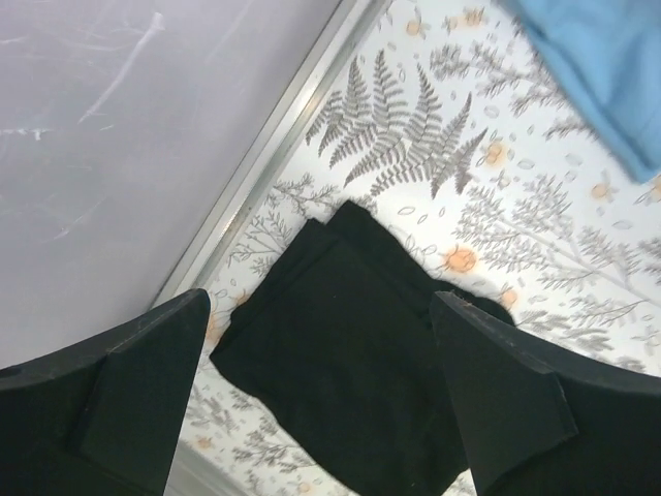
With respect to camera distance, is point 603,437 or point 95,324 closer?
point 603,437

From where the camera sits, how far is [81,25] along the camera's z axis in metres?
0.149

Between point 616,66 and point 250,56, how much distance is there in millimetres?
240

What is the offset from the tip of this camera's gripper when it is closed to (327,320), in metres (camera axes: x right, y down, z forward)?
(0.006, 0.034, 0.157)

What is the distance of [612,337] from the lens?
0.294m

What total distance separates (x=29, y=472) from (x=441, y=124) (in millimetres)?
297

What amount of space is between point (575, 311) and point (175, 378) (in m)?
0.291

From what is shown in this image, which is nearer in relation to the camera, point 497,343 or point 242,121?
point 497,343

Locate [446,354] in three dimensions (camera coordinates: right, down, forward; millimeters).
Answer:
(42, 35, 137)

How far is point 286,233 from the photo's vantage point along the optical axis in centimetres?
32.4

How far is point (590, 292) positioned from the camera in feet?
0.962

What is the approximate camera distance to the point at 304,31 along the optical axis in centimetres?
30.6

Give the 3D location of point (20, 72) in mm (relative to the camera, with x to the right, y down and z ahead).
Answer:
(-106, -63, 141)

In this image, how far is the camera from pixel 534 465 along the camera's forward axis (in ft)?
0.262

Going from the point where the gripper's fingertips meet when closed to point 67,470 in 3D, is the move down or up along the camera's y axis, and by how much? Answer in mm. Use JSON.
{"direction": "down", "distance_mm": 21}

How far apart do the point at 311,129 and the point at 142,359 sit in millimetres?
248

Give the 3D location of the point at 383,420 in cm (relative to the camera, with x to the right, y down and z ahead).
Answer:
(4.7, 12.8, 30.8)

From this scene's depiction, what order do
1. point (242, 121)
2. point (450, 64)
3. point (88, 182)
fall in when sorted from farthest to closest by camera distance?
point (242, 121), point (450, 64), point (88, 182)

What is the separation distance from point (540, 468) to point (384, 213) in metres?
0.243

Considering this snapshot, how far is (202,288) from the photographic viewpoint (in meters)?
0.339

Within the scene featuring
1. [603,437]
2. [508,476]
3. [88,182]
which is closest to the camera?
[603,437]

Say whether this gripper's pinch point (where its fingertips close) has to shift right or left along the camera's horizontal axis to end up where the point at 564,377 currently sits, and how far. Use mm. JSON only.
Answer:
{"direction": "right", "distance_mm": 46}

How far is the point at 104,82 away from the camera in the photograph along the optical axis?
175 millimetres

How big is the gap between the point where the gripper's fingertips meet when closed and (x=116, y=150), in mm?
142

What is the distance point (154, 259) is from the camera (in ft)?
1.118

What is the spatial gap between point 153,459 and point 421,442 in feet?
0.821

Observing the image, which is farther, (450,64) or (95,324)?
(95,324)
